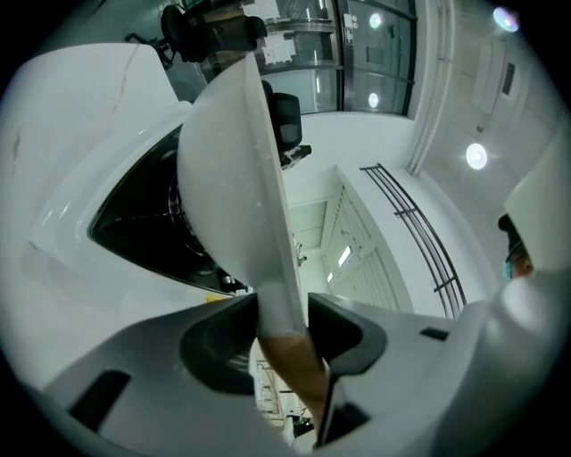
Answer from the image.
Q: In this picture, how far from the camera is the spot at (361, 232)?
A) 178 centimetres B) 276 centimetres
A: B
Q: How far does the camera sit from the pan at (233, 170)?
A) 2 centimetres B) 4 centimetres C) 7 centimetres
A: C
Q: Roughly how far is the spot at (380, 141) from the pan at (233, 170) in the actual scene?
A) 655 centimetres B) 1965 centimetres C) 1135 centimetres D) 378 centimetres
A: D
Q: So how far away from us is the spot at (343, 290) in this picture?
A) 210 centimetres B) 448 centimetres
A: B
Q: Compute the norm of the vector from the spot at (361, 232) to the spot at (318, 286).
A) 391 centimetres B) 1079 centimetres C) 235 centimetres D) 650 centimetres
A: A
Q: Could you work out the distance between the spot at (343, 290) and the spot at (391, 301)?
A) 280 centimetres B) 67 centimetres C) 33 centimetres D) 137 centimetres
A: A
